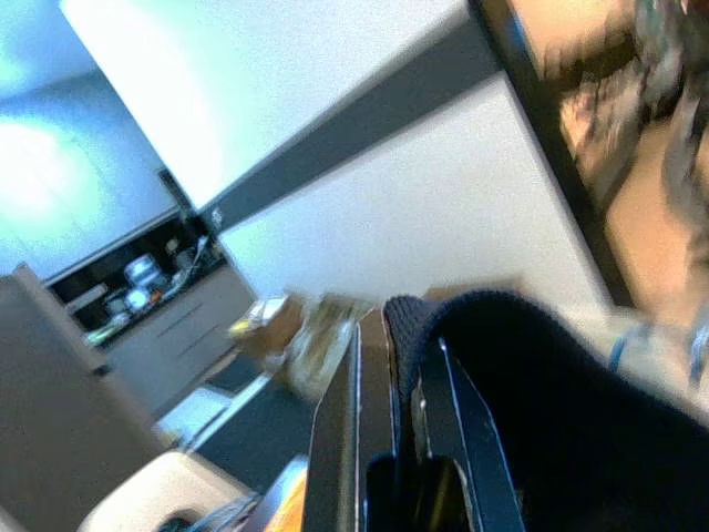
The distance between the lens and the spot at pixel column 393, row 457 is 6.2 cm.
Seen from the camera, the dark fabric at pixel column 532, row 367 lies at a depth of 8.7 cm.
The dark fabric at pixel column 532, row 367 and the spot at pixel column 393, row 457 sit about 3.9 cm from each other.
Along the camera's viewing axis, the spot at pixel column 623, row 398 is 8.7 cm out.
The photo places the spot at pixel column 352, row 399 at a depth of 7.1 cm.
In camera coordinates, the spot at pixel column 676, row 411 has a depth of 8.8 cm.
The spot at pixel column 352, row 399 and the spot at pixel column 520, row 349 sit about 3.6 cm from each other.
